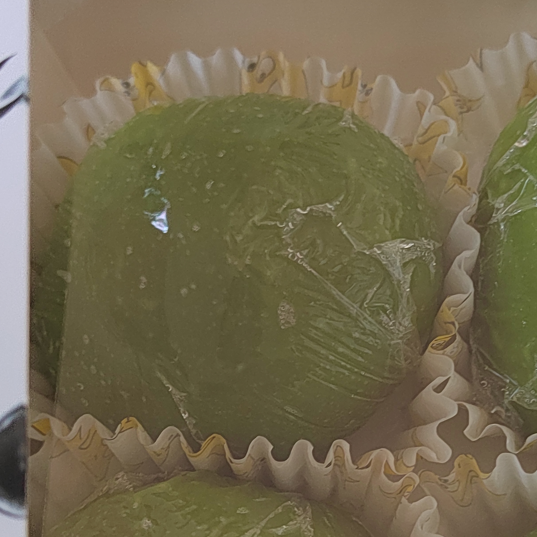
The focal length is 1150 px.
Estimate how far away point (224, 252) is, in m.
0.147
